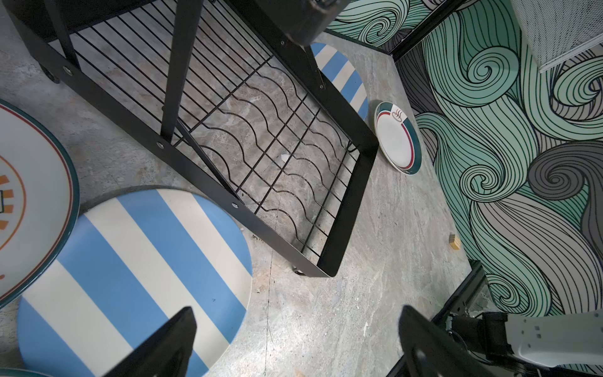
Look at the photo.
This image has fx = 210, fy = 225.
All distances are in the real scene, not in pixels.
line length pixel x=153, y=133 to pixel x=222, y=268: 6.4 inches
line length pixel x=101, y=126 to pixel x=462, y=228: 36.7 inches
line length pixel x=59, y=100 to pixel x=61, y=175: 3.5 inches
pixel x=545, y=329 depth from viewpoint: 12.8 inches
pixel x=462, y=228 observed depth: 28.2 inches
